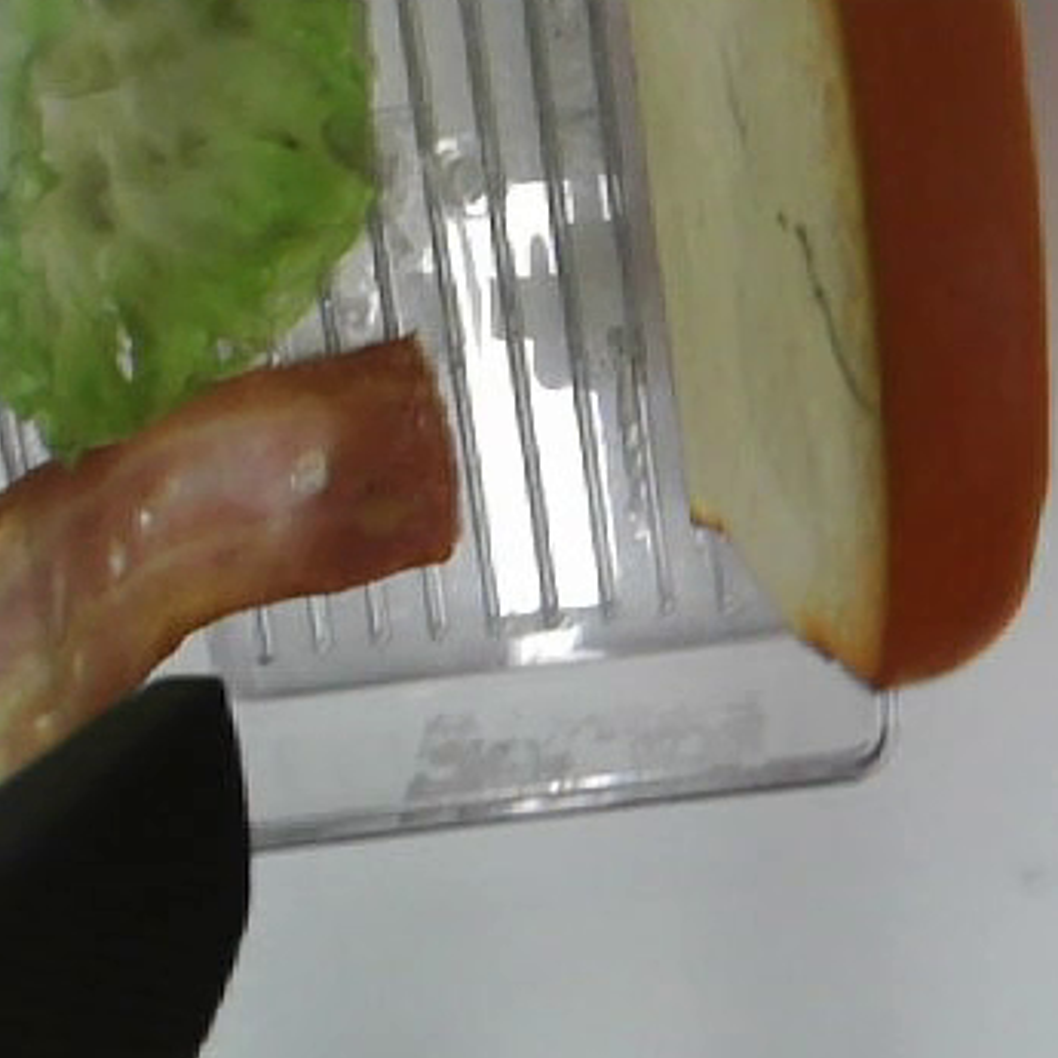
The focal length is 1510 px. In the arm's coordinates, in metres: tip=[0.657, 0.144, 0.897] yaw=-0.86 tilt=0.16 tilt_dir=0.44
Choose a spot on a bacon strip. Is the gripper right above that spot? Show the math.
Bacon strip: pixel (32, 605)
Spot straight below the gripper: (705, 427)
Gap right in the picture ≈ -0.101 m
Gap up in the picture ≈ -0.027 m
Picture right, in the arm's axes = (cos(yaw), sin(yaw)) = (cos(-0.86), sin(-0.86)) = (0.652, -0.758)
Picture up, in the arm's axes = (-sin(yaw), cos(yaw)) = (0.758, 0.652)
Move = gap right × picture right + gap up × picture up = -0.101 × (0.652, -0.758) + (-0.027) × (0.758, 0.652) = (-0.086, 0.059) m
New position = tip + move = (0.657, 0.144) + (-0.086, 0.059) = (0.571, 0.203) m
Distance to move = √((-0.086)² + 0.059²) = 0.104 m
Lined up (within 0.02 m)? 0.104 ≥ 0.02, so no
